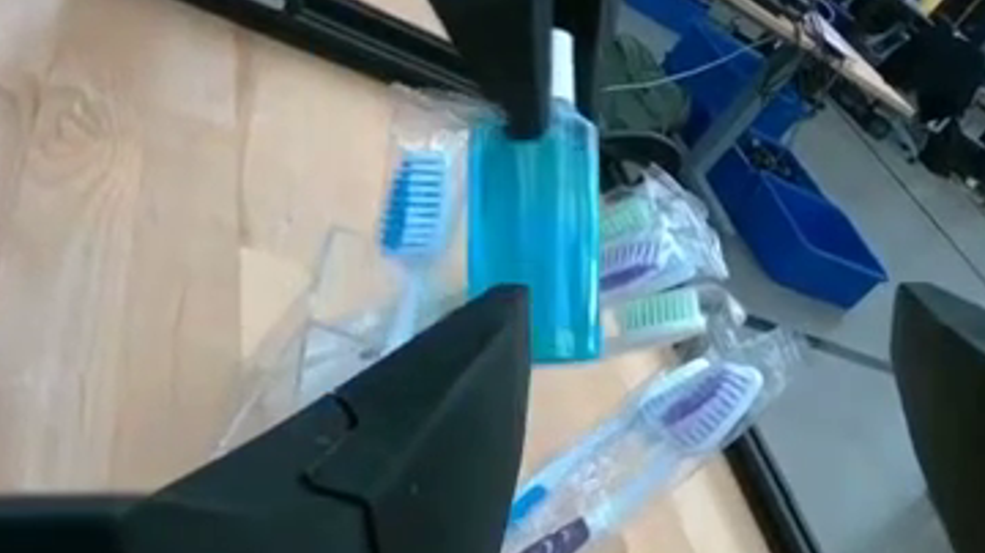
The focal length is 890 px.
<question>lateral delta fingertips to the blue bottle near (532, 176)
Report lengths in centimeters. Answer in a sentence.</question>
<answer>Lining my fingers up with the blue bottle near (532, 176) takes a sideways move of 3.5 centimeters left.</answer>
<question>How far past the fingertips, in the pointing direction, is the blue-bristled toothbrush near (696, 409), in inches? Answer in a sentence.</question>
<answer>In the gripper's forward direction, the gap from the tips to the blue-bristled toothbrush near (696, 409) measures 5.5 inches.</answer>
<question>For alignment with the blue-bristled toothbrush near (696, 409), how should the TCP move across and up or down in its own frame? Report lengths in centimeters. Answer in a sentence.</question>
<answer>Aligning the claw with the blue-bristled toothbrush near (696, 409) in gripper coordinates takes 1.2 centimeters right and 11.6 centimeters down.</answer>
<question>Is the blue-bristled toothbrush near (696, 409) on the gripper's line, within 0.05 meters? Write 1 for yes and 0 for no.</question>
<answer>0</answer>
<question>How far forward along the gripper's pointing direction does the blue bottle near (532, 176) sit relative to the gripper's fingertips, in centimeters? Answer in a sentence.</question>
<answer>Projected onto the approach axis, the distance from the fingertips to the blue bottle near (532, 176) comes to 12.3 centimeters.</answer>
